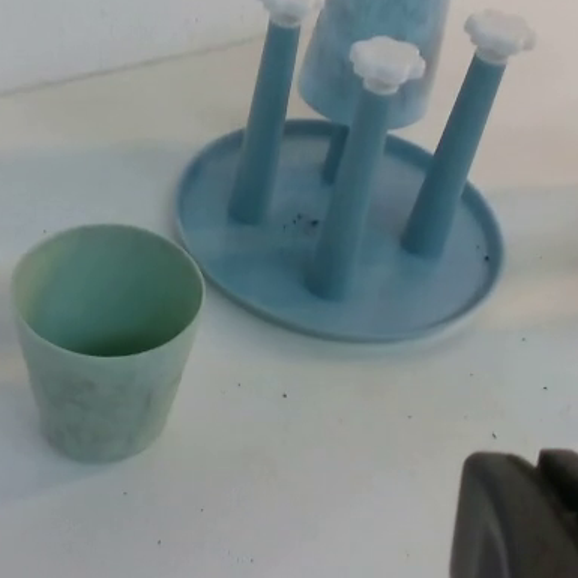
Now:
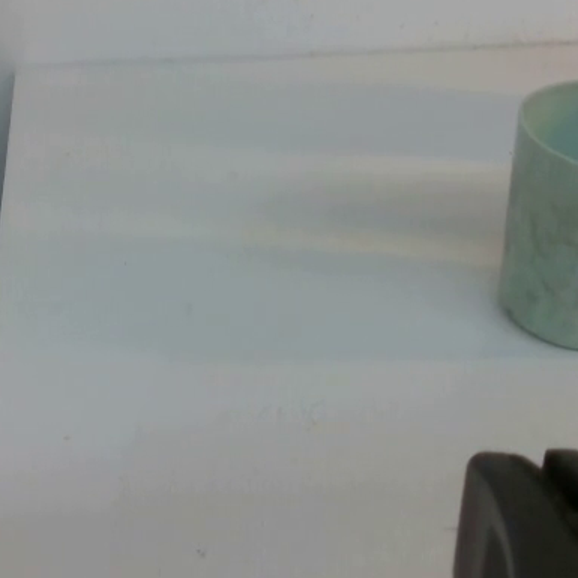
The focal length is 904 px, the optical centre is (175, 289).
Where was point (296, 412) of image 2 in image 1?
out of view
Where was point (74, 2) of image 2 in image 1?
out of view
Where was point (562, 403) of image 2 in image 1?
[99, 527]
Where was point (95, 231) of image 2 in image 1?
out of view
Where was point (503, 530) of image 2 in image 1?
on the gripper
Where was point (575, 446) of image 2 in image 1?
[112, 573]
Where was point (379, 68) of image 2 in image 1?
out of view
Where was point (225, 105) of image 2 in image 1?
out of view
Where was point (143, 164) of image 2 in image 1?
out of view
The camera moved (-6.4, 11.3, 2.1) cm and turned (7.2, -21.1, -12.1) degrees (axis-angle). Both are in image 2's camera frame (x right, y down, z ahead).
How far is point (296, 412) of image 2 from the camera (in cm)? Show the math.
Same point in image 1: out of view, so can't triangulate
Depth ≈ 34.4 cm
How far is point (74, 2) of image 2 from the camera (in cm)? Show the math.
Same point in image 1: out of view, so can't triangulate
Depth ≈ 59.1 cm
